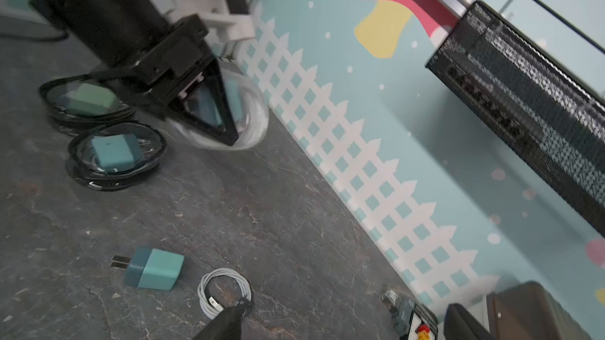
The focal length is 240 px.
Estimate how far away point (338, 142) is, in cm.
62.5
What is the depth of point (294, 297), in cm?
37.2
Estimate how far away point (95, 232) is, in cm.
27.7
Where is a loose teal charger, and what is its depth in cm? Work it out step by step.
Position in the image: (155, 268)
Edges: (111, 260), (178, 276)
Size in pixels = √((178 - 111)² + (276 - 260)²) = 69 px
Real size ≈ 7.6 cm
Distance = focal length · real size / size in pixels = 240 · 7.6 / 69 = 26.4 cm
